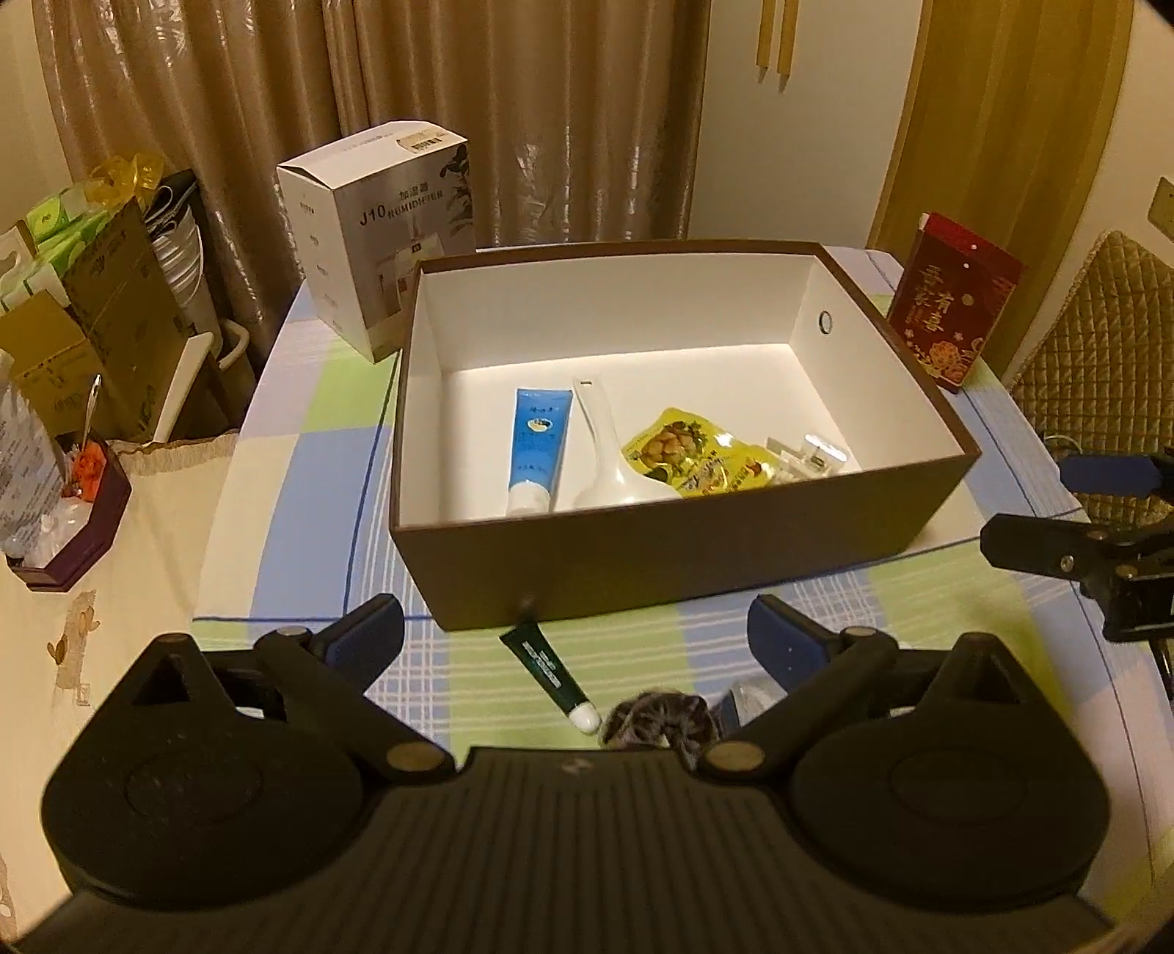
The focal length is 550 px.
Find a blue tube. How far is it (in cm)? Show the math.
Position in the image: (540, 415)
Endpoints: (512, 450), (561, 454)
Apparent size = sqrt((561 - 512)^2 + (454 - 450)^2) = 49 px
True size ≈ 3.5 cm
Distance from the camera = focal length * true size / apparent size = 550 * 3.5 / 49 = 39.3 cm
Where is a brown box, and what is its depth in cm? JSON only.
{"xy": [752, 336], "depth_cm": 49.2}
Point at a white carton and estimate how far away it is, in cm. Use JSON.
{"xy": [381, 200], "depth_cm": 38.2}
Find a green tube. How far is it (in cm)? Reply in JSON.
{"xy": [523, 641], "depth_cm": 32.1}
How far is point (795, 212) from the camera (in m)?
0.867
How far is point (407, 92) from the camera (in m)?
1.100
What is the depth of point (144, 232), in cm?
85.0
